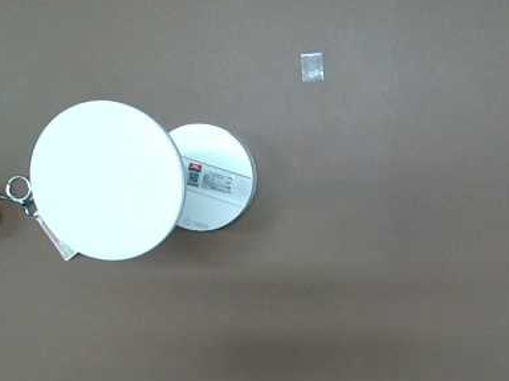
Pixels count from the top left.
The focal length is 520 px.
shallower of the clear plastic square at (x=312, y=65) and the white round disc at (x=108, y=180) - The white round disc
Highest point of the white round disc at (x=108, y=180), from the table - 221 millimetres
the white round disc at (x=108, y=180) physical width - 115 millimetres
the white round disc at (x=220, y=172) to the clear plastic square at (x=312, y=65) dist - 156 millimetres
